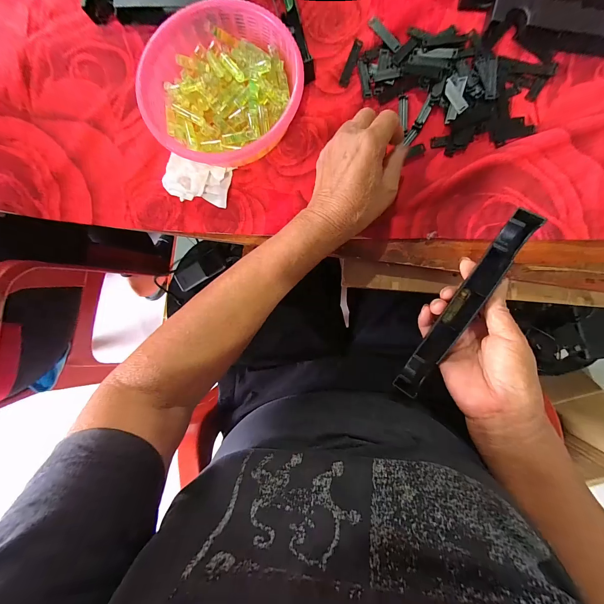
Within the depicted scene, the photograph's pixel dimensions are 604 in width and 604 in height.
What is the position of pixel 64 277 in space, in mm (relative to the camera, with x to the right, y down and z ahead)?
(-418, -45, 505)

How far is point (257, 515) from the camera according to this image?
0.19 meters

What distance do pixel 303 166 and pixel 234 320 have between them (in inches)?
8.12

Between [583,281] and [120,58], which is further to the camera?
[120,58]

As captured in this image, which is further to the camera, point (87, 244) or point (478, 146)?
point (87, 244)

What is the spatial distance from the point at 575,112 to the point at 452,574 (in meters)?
0.43

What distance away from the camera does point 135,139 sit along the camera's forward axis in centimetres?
35.8

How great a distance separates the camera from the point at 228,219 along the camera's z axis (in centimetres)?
33.9

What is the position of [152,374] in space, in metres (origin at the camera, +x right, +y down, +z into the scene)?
(-0.113, 0.054, 0.216)

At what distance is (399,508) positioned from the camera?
0.18m

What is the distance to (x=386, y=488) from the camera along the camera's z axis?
0.20 meters

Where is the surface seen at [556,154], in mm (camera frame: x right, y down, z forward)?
(273, -159, 293)

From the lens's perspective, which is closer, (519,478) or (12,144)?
(519,478)

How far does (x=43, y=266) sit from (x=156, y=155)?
0.28 m

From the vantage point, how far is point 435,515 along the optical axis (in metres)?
0.18

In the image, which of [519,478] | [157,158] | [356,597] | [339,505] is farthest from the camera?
[157,158]

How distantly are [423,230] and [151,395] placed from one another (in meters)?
0.31

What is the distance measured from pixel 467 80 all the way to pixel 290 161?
20.8 centimetres

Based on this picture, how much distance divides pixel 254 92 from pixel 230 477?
0.36 m

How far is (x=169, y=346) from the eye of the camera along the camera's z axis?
0.22 m

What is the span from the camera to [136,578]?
13.9 centimetres

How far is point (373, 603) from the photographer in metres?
0.13

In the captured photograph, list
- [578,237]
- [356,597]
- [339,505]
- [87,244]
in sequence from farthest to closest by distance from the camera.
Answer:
[87,244], [578,237], [339,505], [356,597]
